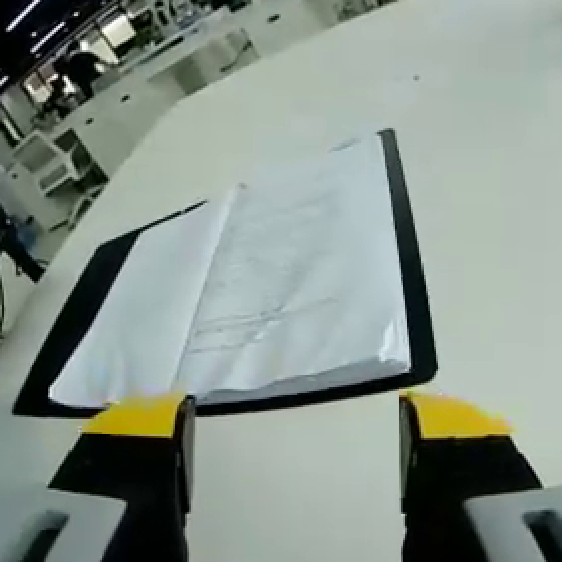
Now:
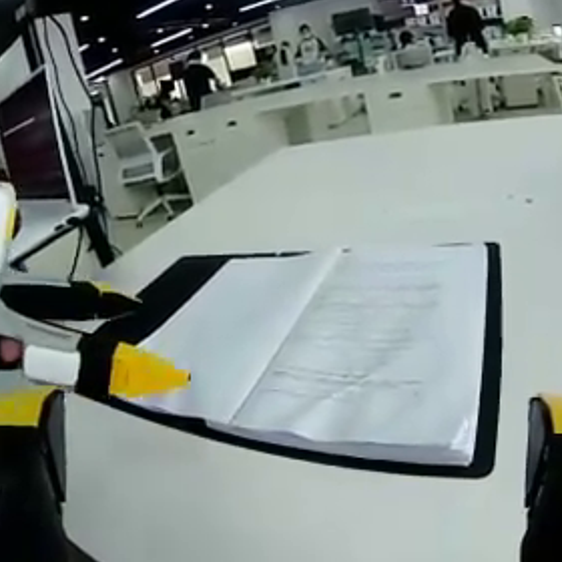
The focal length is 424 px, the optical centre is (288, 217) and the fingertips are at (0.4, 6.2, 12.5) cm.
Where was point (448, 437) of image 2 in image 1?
[376, 348]
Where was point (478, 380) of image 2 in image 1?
[398, 275]
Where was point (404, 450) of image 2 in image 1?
[335, 375]
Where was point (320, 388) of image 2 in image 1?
[241, 334]
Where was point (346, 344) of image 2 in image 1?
[258, 280]
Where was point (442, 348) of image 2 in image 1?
[352, 253]
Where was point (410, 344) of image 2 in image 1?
[319, 260]
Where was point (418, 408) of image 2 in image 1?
[340, 325]
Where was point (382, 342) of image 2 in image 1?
[292, 266]
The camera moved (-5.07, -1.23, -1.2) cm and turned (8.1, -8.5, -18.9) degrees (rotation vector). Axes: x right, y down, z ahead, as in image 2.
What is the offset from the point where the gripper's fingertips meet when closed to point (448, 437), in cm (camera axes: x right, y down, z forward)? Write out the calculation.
Match in image 1: (376, 348)
Lens distortion: too large to triangulate
Depth by eye ≈ 23.5 cm
Right of the camera ≈ 10.4 cm
Down from the camera ≈ 14.3 cm
Offset = (right, down, depth) - fingertips = (10.4, 14.3, 23.5) - (0.4, 6.2, 12.5) = (10.0, 8.1, 11.0) cm
Would closing now pinch that exact spot? no
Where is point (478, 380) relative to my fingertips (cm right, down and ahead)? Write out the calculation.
Match in image 1: (398, 275)
Lens distortion: too large to triangulate
Depth by eye ≈ 27.8 cm
Right of the camera ≈ 14.3 cm
Down from the camera ≈ 12.2 cm
Offset = (right, down, depth) - fingertips = (14.3, 12.2, 27.8) - (0.4, 6.2, 12.5) = (13.9, 6.0, 15.3) cm
Would closing now pinch that exact spot? no
